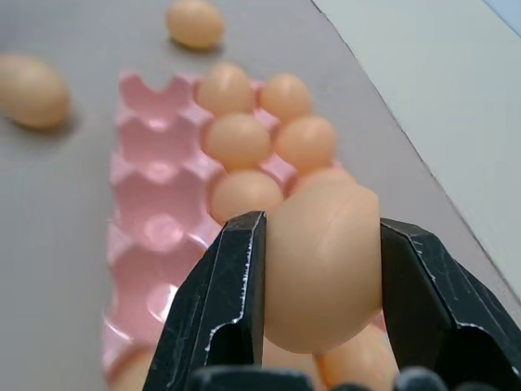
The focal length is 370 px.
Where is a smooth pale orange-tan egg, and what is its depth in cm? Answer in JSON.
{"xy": [322, 278], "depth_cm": 8.4}
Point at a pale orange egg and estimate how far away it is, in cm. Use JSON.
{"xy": [238, 138], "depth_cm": 22.7}
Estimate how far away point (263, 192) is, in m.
0.202
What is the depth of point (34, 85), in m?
0.218
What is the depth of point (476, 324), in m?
0.060
